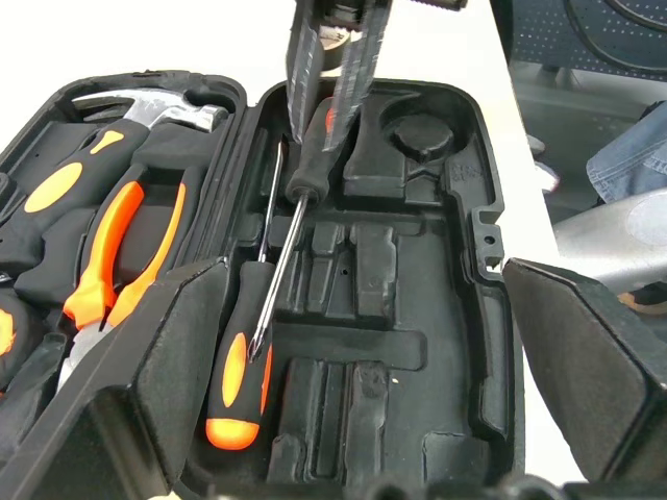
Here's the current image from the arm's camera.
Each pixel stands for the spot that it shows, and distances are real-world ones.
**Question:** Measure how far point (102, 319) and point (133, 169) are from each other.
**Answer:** 95 millimetres

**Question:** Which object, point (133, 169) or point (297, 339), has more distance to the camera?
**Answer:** point (133, 169)

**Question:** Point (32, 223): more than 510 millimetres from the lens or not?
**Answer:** no

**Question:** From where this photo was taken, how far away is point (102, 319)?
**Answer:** 189 millimetres

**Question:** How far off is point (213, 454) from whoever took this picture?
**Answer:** 167 millimetres

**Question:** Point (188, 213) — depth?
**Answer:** 218 millimetres

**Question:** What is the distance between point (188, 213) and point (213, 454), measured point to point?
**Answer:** 119 millimetres

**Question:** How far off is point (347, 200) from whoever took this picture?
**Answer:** 233 millimetres

